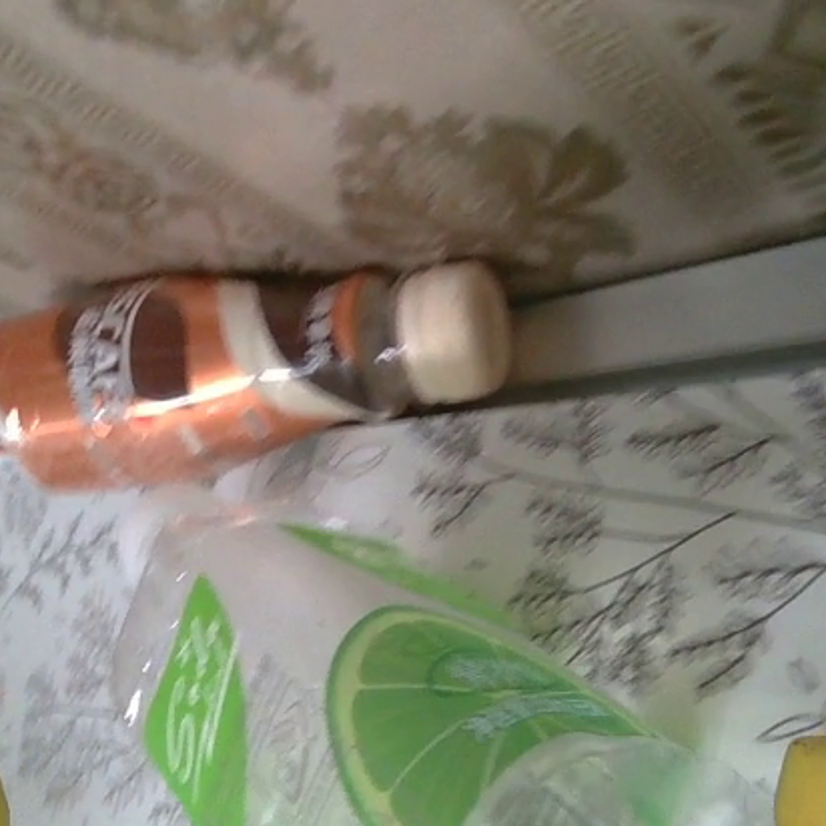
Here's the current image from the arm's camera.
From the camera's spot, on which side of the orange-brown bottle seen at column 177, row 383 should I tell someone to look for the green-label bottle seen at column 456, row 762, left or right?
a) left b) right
b
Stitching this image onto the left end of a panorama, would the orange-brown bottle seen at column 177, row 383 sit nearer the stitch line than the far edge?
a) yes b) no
b
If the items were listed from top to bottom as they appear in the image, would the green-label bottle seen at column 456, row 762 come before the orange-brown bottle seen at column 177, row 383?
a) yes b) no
b
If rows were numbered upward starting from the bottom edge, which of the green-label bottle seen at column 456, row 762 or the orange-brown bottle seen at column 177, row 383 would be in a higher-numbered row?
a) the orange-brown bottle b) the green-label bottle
a
